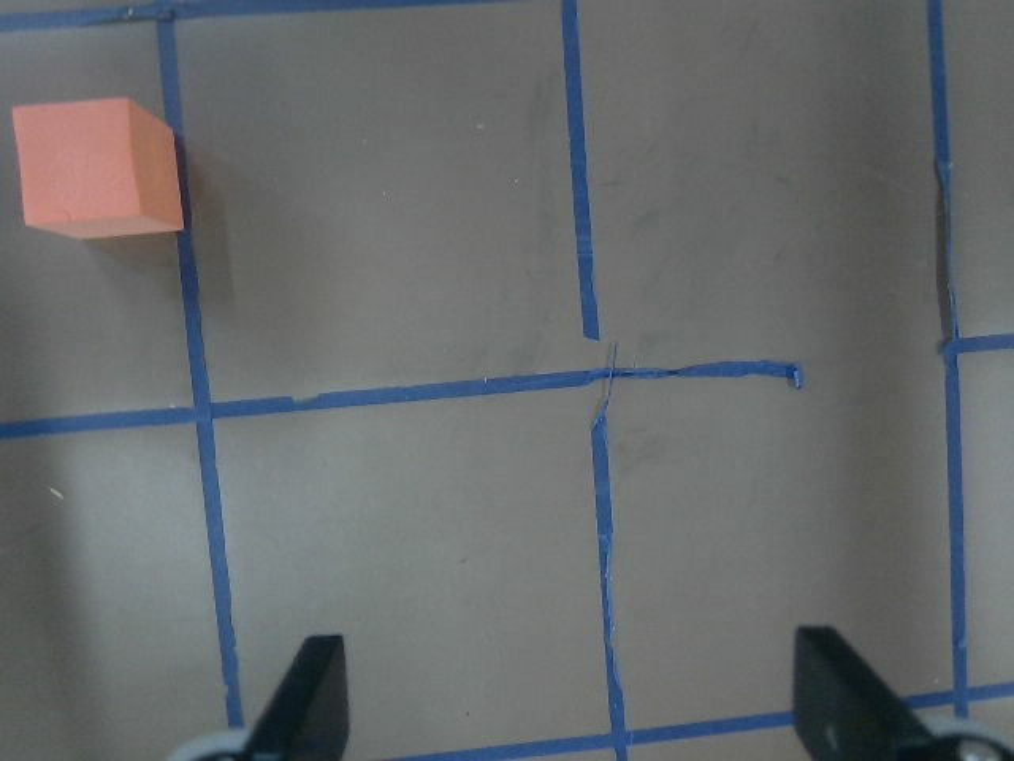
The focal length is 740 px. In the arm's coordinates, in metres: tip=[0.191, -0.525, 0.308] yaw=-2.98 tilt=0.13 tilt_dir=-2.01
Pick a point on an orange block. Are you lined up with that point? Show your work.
Orange block: at (97, 159)
Spot straight below the gripper: (498, 476)
Offset right in the image: about -0.209 m
Offset up in the image: about 0.180 m
Image right, in the arm's axes = (cos(yaw), sin(yaw)) = (cos(-2.98), sin(-2.98)) = (-0.987, -0.161)
Image up, in the arm's axes = (-sin(yaw), cos(yaw)) = (0.161, -0.987)
Move = offset right * image right + offset up * image up = -0.209 * (-0.987, -0.161) + 0.180 * (0.161, -0.987) = (0.235, -0.144) m
Target = tip + move = (0.191, -0.525) + (0.235, -0.144) = (0.426, -0.669) m
Distance to move = sqrt(0.235^2 + (-0.144)^2) = 0.276 m
Lined up (within 0.02 m)? 0.276 >= 0.02, so no
